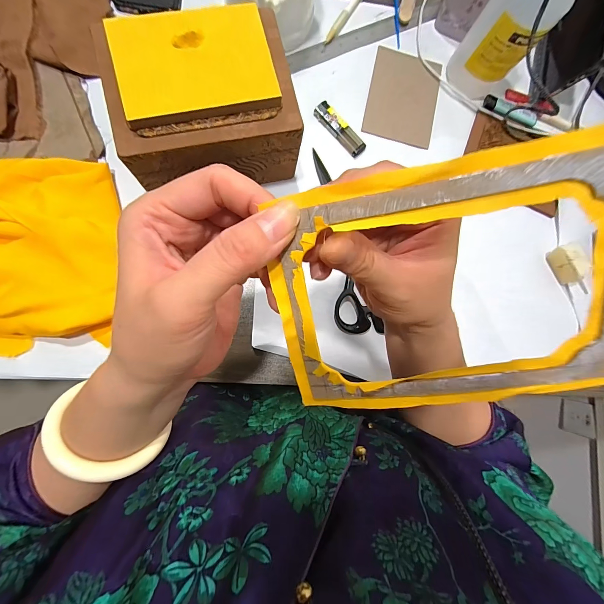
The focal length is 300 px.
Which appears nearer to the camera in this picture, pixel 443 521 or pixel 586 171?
pixel 586 171

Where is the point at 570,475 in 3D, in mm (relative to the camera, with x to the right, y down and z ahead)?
(782, 504, 874)

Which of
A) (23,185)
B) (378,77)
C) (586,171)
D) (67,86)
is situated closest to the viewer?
(586,171)

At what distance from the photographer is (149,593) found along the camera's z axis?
0.475ft

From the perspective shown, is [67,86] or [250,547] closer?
[250,547]

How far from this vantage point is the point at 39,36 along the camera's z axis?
0.37 meters

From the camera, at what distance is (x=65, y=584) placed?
0.15m

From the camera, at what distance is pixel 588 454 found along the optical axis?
82.9cm

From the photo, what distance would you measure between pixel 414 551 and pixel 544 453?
109.0 centimetres

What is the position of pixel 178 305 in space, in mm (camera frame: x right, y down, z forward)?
(-48, 1, 116)

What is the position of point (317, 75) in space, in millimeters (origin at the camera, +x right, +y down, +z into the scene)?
(21, -310, 411)

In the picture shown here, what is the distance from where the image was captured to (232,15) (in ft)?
0.94

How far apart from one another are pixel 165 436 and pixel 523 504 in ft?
0.90

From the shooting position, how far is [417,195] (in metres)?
0.12

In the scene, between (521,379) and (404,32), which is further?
(404,32)

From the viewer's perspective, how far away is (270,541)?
177 mm

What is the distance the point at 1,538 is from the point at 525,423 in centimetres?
127.5

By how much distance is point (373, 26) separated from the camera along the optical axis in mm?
437

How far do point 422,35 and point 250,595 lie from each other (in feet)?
2.12

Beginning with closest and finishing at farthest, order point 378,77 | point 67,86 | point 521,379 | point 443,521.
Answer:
1. point 521,379
2. point 443,521
3. point 67,86
4. point 378,77

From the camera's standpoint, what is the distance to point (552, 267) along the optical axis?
1.380 ft

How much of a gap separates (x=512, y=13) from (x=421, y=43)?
13.0 cm

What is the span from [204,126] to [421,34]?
0.39 meters
